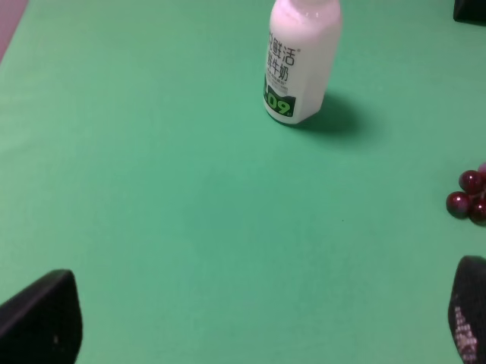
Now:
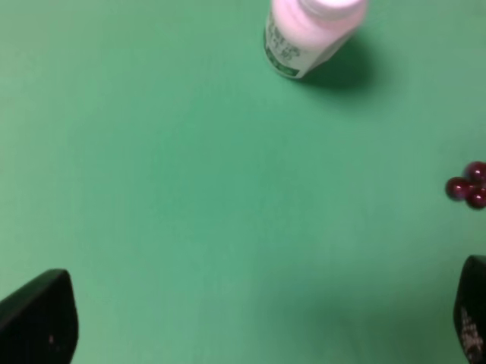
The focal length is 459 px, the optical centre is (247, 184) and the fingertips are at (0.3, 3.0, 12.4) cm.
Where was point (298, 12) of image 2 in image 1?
[291, 10]
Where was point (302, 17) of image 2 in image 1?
[294, 12]
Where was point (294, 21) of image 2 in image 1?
[288, 18]
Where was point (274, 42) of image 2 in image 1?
[273, 66]
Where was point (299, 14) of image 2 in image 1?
[291, 11]
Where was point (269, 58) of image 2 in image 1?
[270, 101]
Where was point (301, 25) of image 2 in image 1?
[293, 19]
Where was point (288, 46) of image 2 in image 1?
[285, 52]
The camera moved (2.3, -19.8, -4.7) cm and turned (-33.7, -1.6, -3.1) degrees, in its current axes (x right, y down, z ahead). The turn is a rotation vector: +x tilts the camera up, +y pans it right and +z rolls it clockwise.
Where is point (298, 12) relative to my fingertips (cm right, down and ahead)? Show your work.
Match in image 1: (291, 10)
Lens distortion: small
Without the rotation = (291, 10) rotated by (33.7, 1.6, 3.1) degrees = (361, -455)
Parallax in y = -455 − 12 = -467 px
Pixels from centre = -455 − 184 = -639 px
Depth = (focal length × move down − pixels from centre × move ahead) / parallax = (459 × (-19.8) − (-639) × (-4.7)) / (-467) = (-9088.2 − 3003.3) / (-467) = -12091.5 / (-467) = 25.9 cm
Right of the camera = (x − centre x) × depth / focal length = (298 − 247) × 25.9 / 459 = 2.9 cm
Down from the camera = (y − centre y) × depth / focal length = (12 − 184) × 25.9 / 459 = -9.7 cm
Offset = (right, down, depth) − fingertips = (2.9, -9.7, 25.9) − (0.3, 3.0, 12.4) = (2.6, -12.7, 13.5) cm
Between the fingers? no
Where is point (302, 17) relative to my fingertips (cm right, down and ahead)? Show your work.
Match in image 1: (294, 12)
Lens distortion: small
Without the rotation = (294, 12) rotated by (33.7, 1.6, 3.1) degrees = (365, -449)
Parallax in y = -449 − 17 = -466 px
Pixels from centre = -449 − 184 = -633 px
Depth = (focal length × move down − pixels from centre × move ahead) / parallax = (459 × (-19.8) − (-633) × (-4.7)) / (-466) = (-9088.2 − 2975.1) / (-466) = -12063.3 / (-466) = 25.9 cm
Right of the camera = (x − centre x) × depth / focal length = (302 − 247) × 25.9 / 459 = 3.1 cm
Down from the camera = (y − centre y) × depth / focal length = (17 − 184) × 25.9 / 459 = -9.4 cm
Offset = (right, down, depth) − fingertips = (3.1, -9.4, 25.9) − (0.3, 3.0, 12.4) = (2.8, -12.4, 13.5) cm
Between the fingers? no
